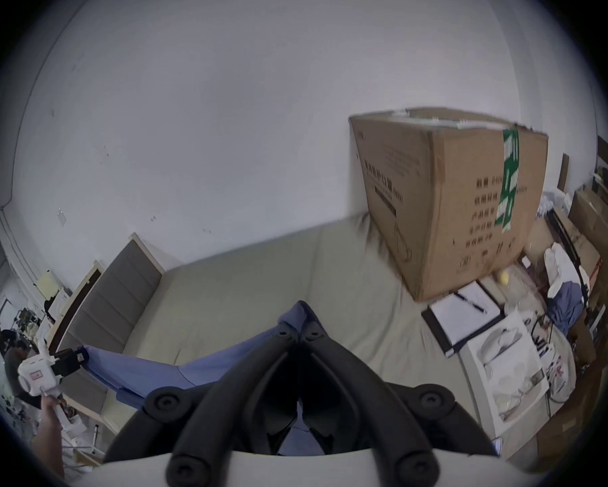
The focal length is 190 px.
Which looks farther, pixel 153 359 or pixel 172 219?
pixel 172 219

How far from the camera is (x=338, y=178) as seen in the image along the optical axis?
0.916m

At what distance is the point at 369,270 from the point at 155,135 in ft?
3.989

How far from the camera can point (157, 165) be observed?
785mm

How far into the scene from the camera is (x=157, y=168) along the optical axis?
0.796 metres

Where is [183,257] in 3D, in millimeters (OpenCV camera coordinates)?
(-842, 96, 1162)

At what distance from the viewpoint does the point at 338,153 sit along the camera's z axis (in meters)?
0.840

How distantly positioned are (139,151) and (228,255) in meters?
0.831

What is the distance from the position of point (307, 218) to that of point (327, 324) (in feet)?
2.016

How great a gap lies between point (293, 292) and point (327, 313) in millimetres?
170

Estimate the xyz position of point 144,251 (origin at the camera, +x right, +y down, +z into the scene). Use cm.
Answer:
(-115.5, 5.6, 106.8)

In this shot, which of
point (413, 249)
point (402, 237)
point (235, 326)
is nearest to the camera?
point (413, 249)

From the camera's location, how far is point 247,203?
972 mm

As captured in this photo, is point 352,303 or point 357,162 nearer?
point 352,303

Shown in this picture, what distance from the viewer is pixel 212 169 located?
2.777ft

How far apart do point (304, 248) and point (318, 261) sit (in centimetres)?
13.0

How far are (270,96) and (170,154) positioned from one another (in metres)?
0.581

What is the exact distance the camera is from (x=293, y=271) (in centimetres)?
81.6

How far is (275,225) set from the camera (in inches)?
41.63

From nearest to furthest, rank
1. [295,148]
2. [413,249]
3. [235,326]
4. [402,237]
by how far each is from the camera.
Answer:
[413,249] < [402,237] < [235,326] < [295,148]

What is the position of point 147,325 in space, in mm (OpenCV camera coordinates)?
(-890, 471, 785)

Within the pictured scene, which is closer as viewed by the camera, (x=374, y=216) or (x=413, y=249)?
(x=413, y=249)

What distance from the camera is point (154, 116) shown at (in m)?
0.626
